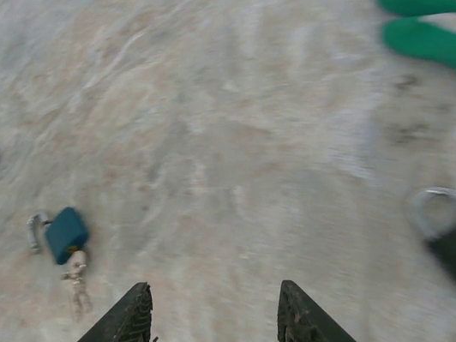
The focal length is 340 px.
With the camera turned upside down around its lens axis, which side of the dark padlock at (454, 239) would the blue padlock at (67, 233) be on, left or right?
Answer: right
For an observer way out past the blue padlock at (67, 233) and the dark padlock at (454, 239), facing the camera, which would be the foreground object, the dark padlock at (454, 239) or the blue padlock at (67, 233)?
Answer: the blue padlock
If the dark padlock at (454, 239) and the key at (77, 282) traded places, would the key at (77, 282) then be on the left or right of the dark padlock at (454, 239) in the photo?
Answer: right
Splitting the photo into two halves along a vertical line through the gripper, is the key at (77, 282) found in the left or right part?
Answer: left
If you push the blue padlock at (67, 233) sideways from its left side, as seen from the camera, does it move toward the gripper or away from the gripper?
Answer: toward the gripper
